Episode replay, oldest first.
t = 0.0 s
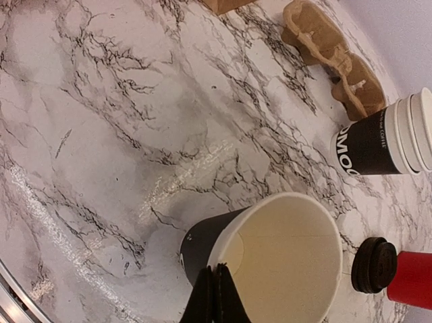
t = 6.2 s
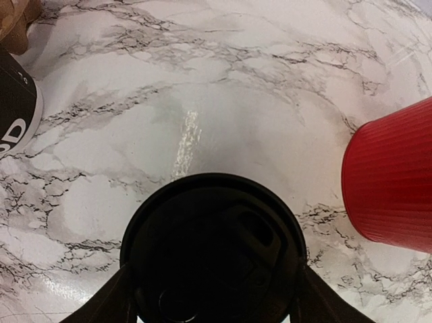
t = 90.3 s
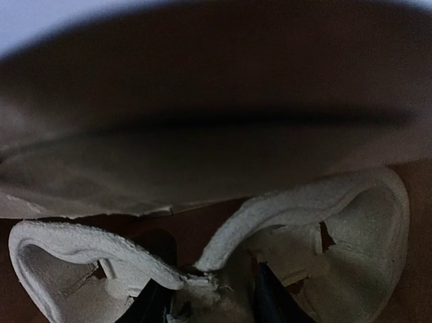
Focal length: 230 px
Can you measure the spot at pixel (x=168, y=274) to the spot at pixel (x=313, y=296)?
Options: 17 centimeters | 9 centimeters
9 centimeters
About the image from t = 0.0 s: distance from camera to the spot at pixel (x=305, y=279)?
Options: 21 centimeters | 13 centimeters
13 centimeters
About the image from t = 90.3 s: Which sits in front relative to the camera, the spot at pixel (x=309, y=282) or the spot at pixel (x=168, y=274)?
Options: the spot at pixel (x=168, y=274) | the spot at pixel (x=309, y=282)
the spot at pixel (x=168, y=274)
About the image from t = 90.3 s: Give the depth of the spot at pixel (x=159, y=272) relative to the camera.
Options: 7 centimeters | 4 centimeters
7 centimeters
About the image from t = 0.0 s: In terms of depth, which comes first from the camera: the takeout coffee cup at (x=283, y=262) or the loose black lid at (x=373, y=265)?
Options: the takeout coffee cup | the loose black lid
the takeout coffee cup
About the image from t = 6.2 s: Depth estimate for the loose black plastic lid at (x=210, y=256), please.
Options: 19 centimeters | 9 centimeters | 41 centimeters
9 centimeters
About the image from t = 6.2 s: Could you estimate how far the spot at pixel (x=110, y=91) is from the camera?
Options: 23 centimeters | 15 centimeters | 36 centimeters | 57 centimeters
15 centimeters
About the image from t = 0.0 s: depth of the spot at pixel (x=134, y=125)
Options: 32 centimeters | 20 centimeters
20 centimeters
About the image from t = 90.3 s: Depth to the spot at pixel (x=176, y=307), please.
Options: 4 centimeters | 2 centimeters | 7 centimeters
7 centimeters
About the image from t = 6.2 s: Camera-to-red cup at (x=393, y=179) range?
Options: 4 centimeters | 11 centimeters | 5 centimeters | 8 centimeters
11 centimeters
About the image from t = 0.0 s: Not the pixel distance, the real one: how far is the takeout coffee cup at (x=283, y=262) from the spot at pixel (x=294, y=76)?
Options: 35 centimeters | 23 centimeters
23 centimeters
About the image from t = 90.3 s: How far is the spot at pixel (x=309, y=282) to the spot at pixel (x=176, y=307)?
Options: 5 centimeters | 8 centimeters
8 centimeters
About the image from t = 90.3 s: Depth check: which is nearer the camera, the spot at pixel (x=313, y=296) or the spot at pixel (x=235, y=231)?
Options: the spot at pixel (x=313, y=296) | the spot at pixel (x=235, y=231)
the spot at pixel (x=235, y=231)
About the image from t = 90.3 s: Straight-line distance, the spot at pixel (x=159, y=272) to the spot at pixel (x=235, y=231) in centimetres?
3 centimeters.
